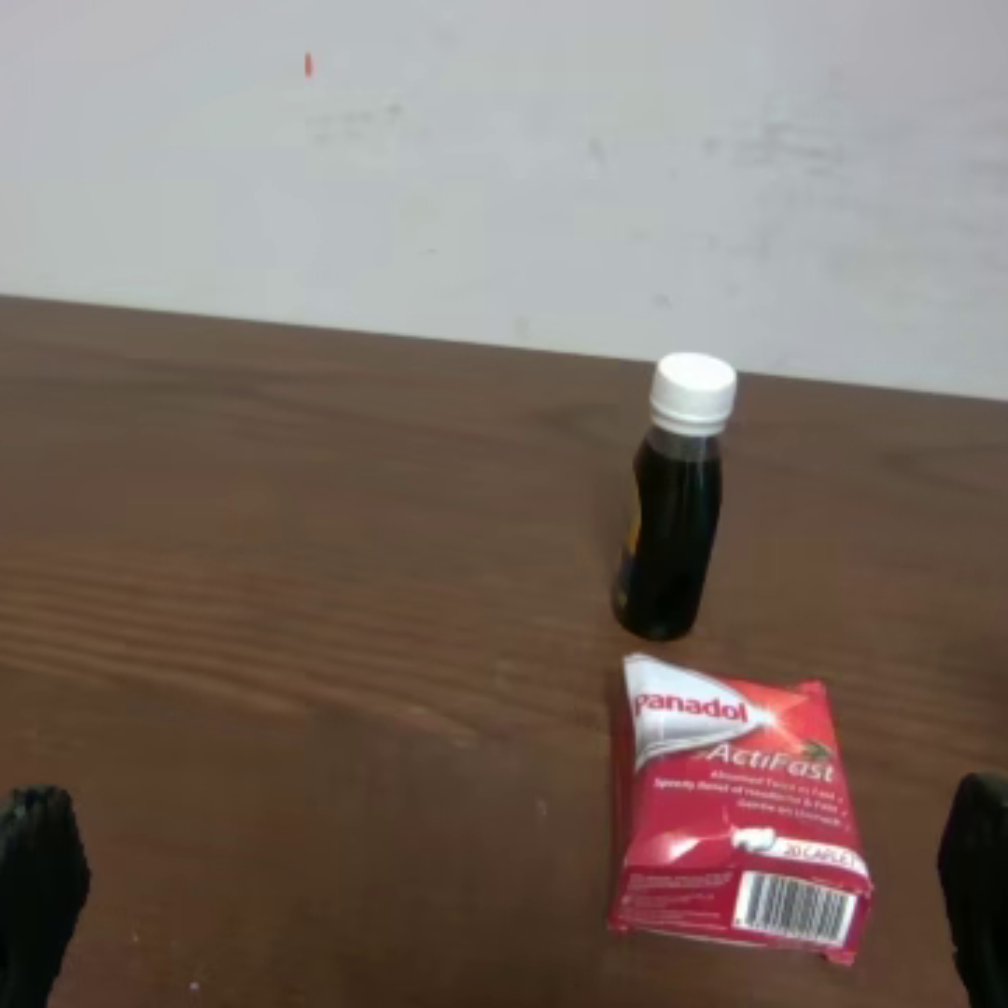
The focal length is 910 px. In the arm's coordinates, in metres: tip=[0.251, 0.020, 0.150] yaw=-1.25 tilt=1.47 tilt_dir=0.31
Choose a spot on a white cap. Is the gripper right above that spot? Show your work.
White cap: pixel (693, 379)
Where the gripper would land: below the image
Error right in the image ~ 0.074 m
Error up in the image ~ 0.233 m
Image right, in the arm's axes = (cos(yaw), sin(yaw)) = (cos(-1.25), sin(-1.25)) = (0.315, -0.949)
Image up, in the arm's axes = (-sin(yaw), cos(yaw)) = (0.949, 0.315)
Move = error right * image right + error up * image up = 0.074 * (0.315, -0.949) + 0.233 * (0.949, 0.315) = (0.244, 0.003) m
New position = tip + move = (0.251, 0.020) + (0.244, 0.003) = (0.495, 0.023) m
Distance to move = sqrt(0.244**2 + 0.003**2) = 0.244 m
Lined up (within 0.02 m)? 0.244 >= 0.02, so no
